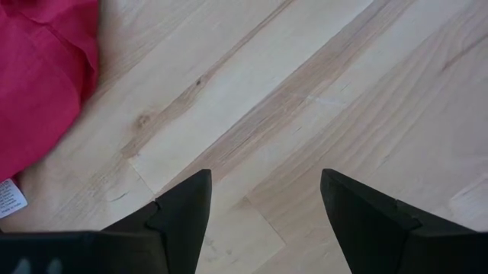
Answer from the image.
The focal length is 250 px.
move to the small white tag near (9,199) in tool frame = 21.7 cm left, 6.7 cm down, 8.5 cm forward
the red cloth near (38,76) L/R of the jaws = left
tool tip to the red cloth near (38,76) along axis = 11.1 cm
